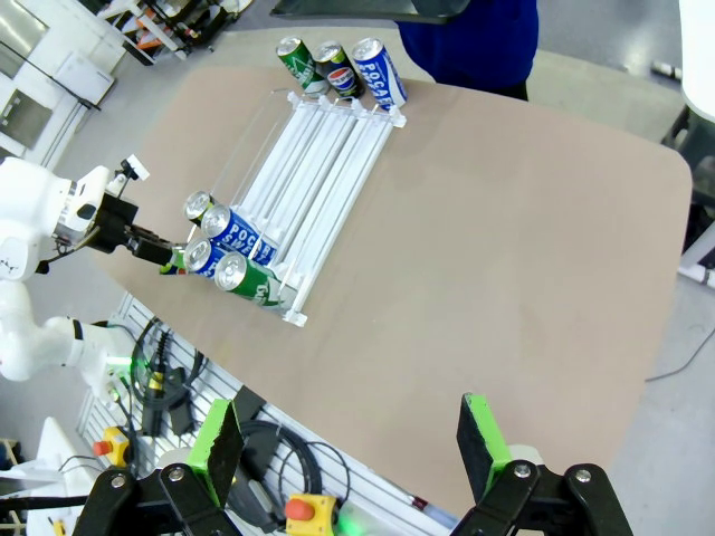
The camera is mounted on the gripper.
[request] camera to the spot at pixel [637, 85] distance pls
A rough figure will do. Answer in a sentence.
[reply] The camera is separated from the spot at pixel [637, 85] by 1350 millimetres.
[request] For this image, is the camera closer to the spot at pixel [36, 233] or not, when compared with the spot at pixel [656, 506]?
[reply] Yes.
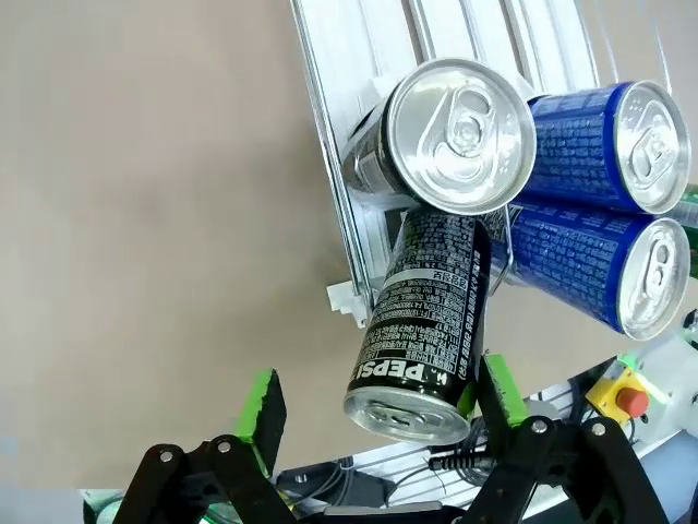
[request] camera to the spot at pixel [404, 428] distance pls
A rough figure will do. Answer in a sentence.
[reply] The camera is separated from the spot at pixel [404, 428] by 146 millimetres.
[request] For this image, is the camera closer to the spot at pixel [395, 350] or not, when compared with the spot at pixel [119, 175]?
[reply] Yes.
